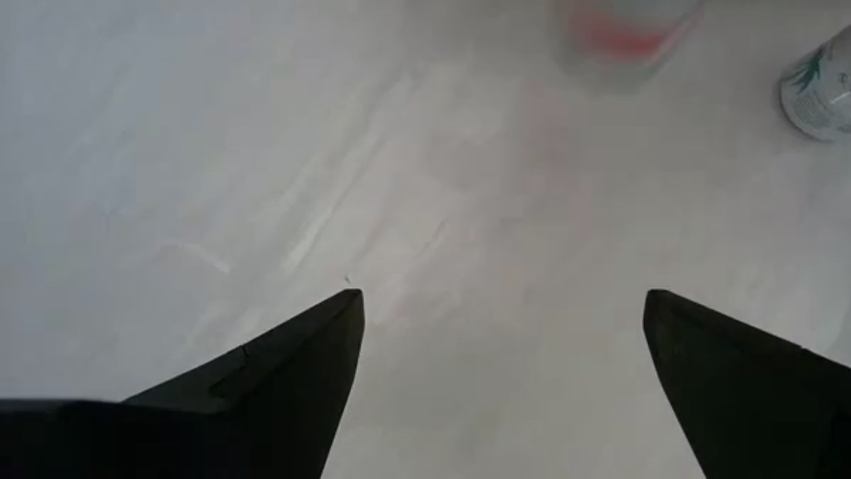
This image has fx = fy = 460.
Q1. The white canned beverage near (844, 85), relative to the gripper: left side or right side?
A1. right

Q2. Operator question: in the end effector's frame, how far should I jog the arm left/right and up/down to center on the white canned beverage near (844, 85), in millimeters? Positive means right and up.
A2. 194, 44

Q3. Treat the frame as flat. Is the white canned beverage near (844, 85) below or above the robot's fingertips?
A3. above

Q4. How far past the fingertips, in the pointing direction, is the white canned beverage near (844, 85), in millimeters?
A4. 157

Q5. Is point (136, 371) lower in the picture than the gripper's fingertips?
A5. yes

